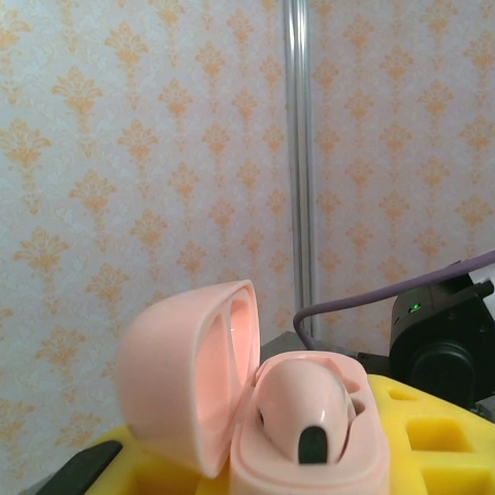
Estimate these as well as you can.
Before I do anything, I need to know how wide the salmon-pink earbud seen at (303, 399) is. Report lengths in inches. 0.6 inches
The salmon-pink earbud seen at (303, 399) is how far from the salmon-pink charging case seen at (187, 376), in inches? 0.7 inches
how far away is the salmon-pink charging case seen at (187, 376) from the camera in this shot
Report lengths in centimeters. 5.2 centimeters
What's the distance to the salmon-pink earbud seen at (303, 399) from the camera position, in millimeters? 60 millimeters
